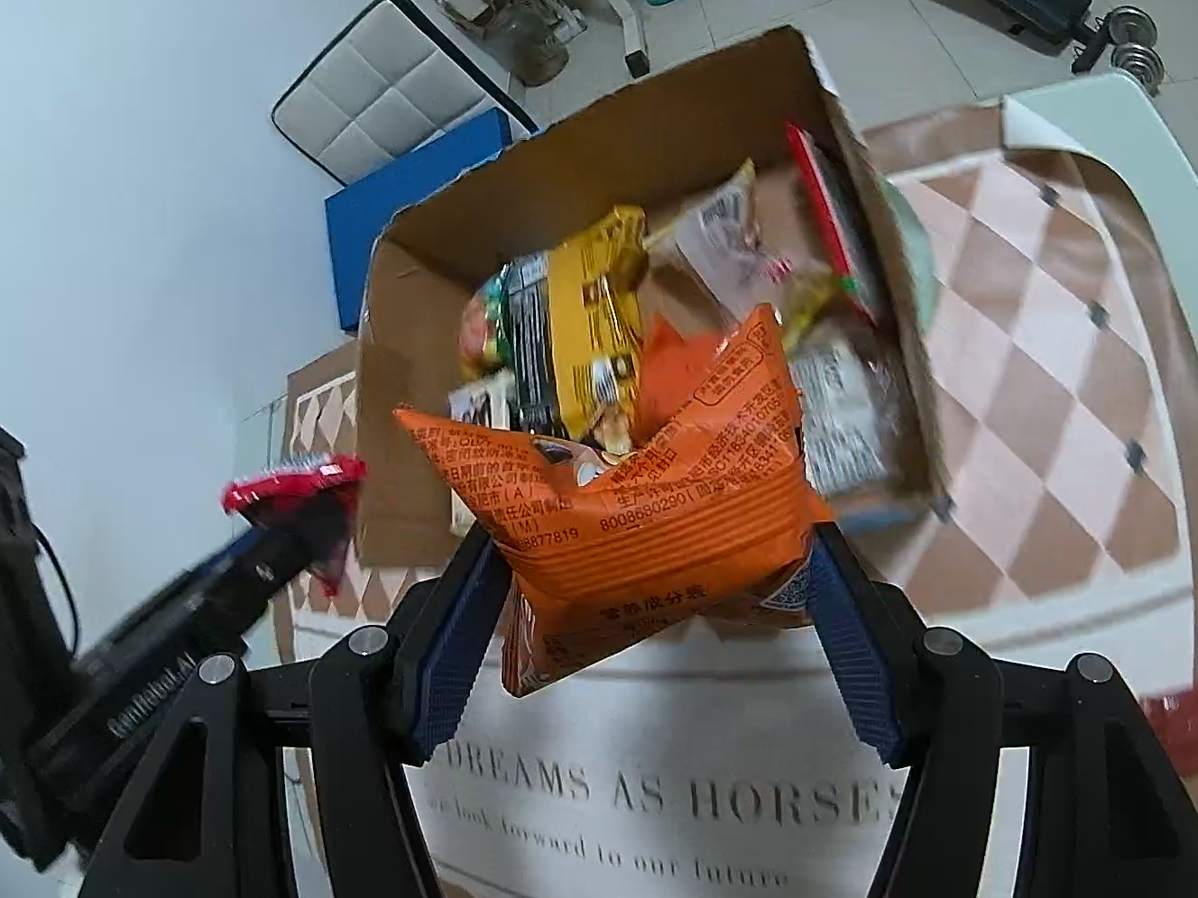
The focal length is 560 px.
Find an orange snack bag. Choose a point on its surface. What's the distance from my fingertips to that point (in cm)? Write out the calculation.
Where the fingertips would meet: pixel (659, 538), depth ~ 12.9 cm
Orange snack bag: pixel (704, 520), depth ~ 9.0 cm
Forward = object depth - fingertip depth = 9.0 - 12.9 = -3.9 cm
Right of the fingertips ~ 0.7 cm
Down from the fingertips ~ -1.4 cm
Total distance = sqrt(forward**2 + right**2 + down**2) = sqrt((-3.9)**2 + 0.7**2 + (-1.4)**2) = 4.2 cm
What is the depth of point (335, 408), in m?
0.550
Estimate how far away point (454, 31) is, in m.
1.473
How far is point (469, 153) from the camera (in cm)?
87.6
